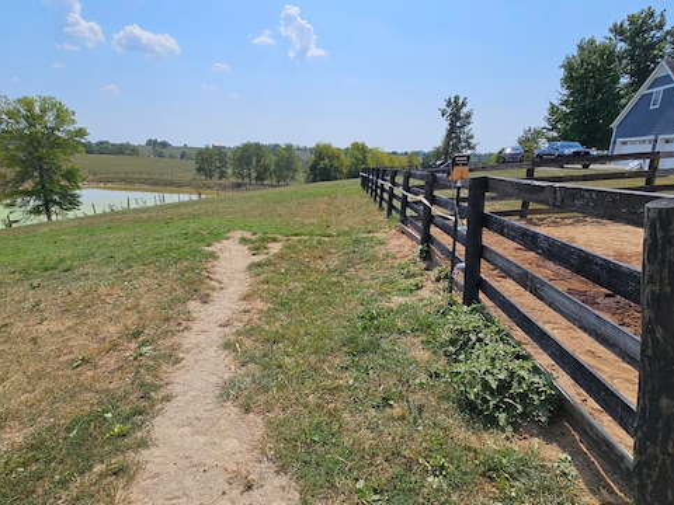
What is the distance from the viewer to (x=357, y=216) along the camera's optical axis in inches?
487

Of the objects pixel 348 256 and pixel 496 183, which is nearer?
pixel 496 183

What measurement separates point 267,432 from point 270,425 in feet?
0.23

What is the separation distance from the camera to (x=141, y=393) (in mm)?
3295

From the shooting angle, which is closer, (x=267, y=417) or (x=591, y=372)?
(x=591, y=372)

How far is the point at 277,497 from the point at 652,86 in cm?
3245

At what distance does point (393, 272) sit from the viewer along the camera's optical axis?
5918 millimetres

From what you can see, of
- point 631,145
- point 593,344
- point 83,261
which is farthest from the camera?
point 631,145

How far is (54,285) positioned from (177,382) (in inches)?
182

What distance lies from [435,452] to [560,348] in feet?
3.54

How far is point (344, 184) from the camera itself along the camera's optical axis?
28.1 metres

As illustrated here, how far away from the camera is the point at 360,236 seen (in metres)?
9.02

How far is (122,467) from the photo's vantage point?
2458 mm

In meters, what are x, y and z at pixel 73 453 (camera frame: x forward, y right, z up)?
(2.58, -1.90, -1.45)

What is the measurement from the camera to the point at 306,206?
16.4m

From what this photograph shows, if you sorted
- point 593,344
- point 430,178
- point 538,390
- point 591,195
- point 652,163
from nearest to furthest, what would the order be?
1. point 591,195
2. point 538,390
3. point 593,344
4. point 430,178
5. point 652,163

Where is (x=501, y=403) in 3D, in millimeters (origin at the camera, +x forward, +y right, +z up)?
(2705, 1143, -1055)

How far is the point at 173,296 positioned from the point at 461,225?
13.7 feet

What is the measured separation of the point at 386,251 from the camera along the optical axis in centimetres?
728

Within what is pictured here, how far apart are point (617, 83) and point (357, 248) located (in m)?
37.5

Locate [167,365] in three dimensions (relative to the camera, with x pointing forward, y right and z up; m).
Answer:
(3.78, -1.76, -1.17)

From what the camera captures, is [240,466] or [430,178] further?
[430,178]

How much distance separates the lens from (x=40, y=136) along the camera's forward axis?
93.0ft
